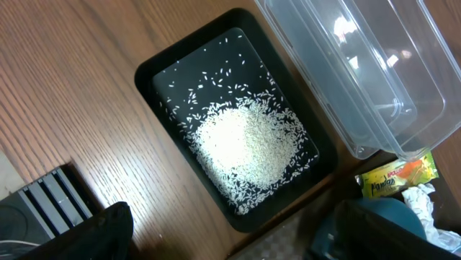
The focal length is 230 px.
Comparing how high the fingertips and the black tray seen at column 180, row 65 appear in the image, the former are lower.
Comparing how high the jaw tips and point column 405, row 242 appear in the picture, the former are higher.
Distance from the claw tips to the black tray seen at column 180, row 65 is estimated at 0.29 m.
